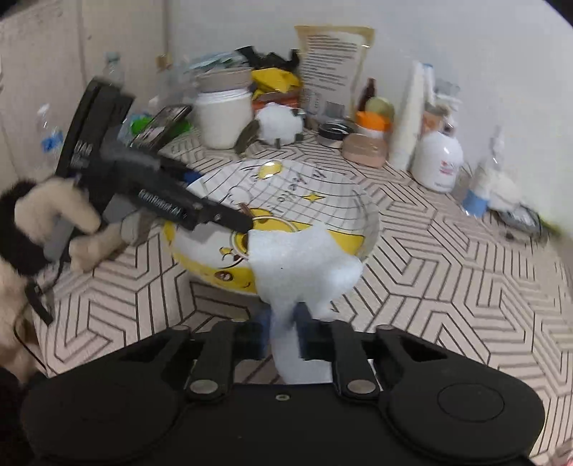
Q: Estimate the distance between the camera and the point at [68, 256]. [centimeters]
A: From the viewpoint of this photo, the point at [68, 256] is 21.6 cm away.
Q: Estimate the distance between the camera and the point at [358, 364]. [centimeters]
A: From the viewpoint of this photo, the point at [358, 364] is 6.6 cm away.
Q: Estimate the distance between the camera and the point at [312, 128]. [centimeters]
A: From the viewpoint of this photo, the point at [312, 128] is 49.6 cm away.
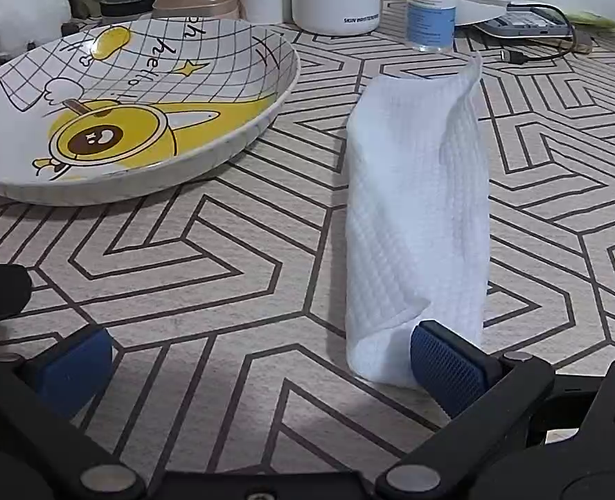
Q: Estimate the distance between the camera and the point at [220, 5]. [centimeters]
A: From the viewpoint of this photo, the point at [220, 5] is 38.0 cm away.
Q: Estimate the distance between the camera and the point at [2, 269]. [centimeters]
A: From the viewpoint of this photo, the point at [2, 269] is 16.1 cm away.
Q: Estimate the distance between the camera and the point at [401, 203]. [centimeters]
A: From the viewpoint of this photo, the point at [401, 203] is 21.1 cm away.
